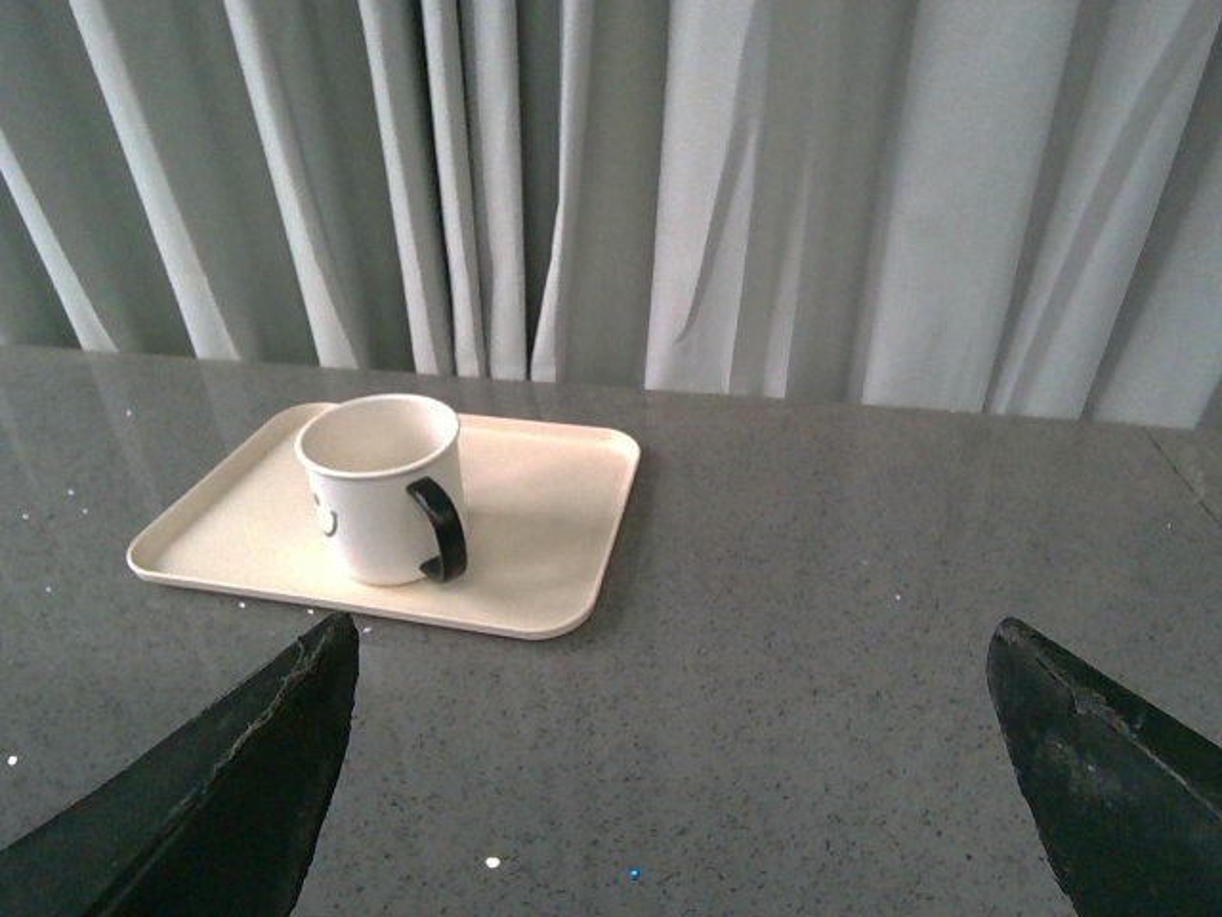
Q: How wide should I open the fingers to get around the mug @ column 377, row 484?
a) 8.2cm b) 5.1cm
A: a
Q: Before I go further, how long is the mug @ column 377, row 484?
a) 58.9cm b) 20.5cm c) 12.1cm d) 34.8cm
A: c
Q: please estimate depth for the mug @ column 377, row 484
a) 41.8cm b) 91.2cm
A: a
